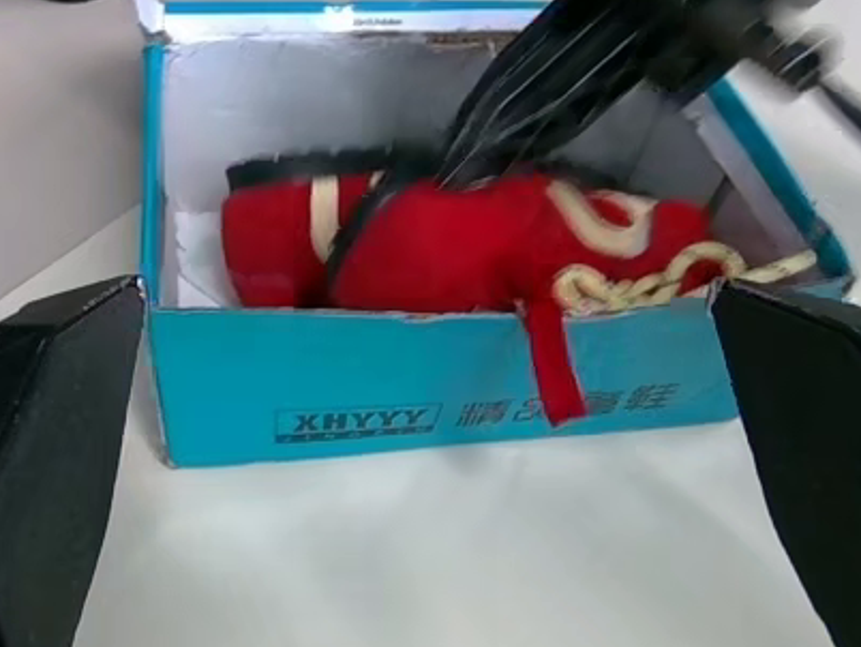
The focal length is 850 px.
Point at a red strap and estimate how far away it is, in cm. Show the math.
Location: (564, 403)
Endpoints: (537, 300), (568, 420)
Apparent span = √((568 - 537)² + (420 - 300)²) = 124 px
Real span ≈ 3.3 cm
Depth = focal length × real span / apparent span = 850 × 3.3 / 124 = 22.6 cm
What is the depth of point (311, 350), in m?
0.219
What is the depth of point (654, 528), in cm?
27.1
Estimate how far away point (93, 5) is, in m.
0.434
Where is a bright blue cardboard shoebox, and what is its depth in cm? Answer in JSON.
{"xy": [249, 80], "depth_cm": 29.1}
